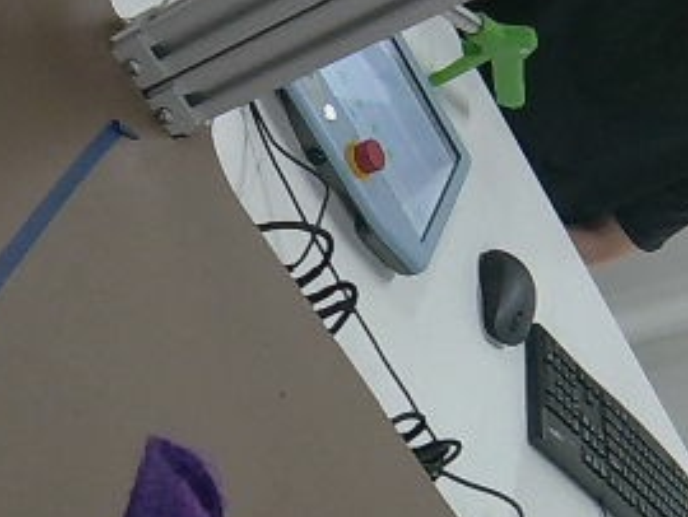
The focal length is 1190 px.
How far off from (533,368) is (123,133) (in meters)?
0.628

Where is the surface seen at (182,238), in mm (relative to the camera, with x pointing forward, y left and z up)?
(643, 88, 11)

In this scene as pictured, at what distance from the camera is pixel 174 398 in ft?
1.955

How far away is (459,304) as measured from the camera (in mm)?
1081

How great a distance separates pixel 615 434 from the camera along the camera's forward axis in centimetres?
126.0

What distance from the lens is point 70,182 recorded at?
22.90 inches

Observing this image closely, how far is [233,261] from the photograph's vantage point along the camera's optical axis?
0.676 m

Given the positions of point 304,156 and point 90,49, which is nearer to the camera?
point 90,49

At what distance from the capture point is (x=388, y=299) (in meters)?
0.989

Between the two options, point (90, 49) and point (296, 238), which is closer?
point (90, 49)

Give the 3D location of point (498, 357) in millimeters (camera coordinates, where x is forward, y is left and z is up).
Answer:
(1107, -140, -92)

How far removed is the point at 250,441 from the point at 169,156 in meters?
0.164

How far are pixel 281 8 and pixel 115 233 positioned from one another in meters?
0.139

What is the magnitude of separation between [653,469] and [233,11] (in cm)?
88.7

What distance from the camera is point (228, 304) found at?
2.169 feet

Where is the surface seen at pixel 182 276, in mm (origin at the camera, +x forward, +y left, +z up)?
(633, 87, -9)

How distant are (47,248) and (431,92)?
66.5cm

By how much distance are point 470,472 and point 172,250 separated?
0.461 metres

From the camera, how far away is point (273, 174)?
0.912 m

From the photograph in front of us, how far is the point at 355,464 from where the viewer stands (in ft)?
2.361
